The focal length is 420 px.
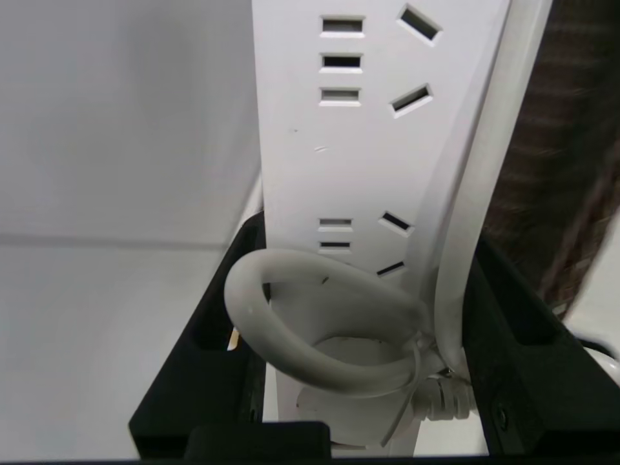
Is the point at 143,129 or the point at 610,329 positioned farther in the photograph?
the point at 143,129

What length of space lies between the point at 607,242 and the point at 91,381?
45.1 centimetres

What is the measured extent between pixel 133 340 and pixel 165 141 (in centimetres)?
18.9

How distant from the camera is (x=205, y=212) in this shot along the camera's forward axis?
0.382 m

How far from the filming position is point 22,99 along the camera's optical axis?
348 mm

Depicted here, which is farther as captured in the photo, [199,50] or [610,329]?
[199,50]

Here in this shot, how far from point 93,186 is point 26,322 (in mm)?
139

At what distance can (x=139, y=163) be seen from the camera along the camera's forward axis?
36.8 cm

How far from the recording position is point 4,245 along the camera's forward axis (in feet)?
1.211

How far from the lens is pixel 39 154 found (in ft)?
1.179

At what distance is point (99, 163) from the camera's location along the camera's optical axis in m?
0.368

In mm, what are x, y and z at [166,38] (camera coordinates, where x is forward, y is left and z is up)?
(347, 119, 162)

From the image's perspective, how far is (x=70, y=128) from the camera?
1.178 feet

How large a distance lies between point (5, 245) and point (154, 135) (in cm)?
16.3

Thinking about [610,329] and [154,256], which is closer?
[610,329]

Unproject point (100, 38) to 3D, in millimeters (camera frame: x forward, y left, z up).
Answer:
(358, 179, 166)

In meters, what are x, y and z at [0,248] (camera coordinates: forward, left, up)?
(0.369, 0.271, -0.014)

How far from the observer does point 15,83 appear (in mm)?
343

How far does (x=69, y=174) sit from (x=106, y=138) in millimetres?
46

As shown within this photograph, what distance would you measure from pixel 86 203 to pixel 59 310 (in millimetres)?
101

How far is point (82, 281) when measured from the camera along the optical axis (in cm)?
38.0
